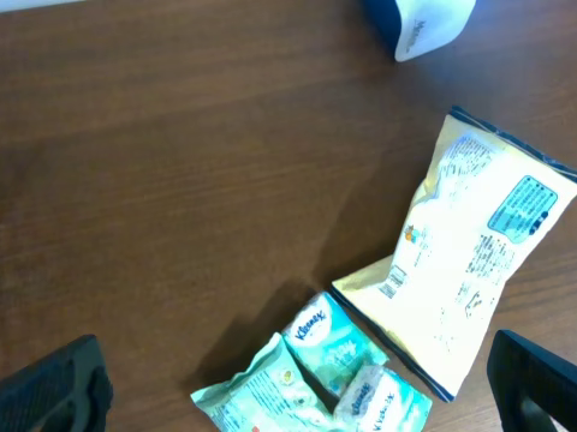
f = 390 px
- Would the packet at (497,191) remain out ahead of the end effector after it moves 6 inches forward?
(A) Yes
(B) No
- (A)
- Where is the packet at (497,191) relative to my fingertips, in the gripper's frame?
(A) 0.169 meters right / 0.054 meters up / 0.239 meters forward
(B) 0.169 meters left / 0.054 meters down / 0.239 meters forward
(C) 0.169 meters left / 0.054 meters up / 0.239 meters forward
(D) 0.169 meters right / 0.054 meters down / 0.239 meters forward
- (D)
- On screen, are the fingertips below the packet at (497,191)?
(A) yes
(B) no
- (A)
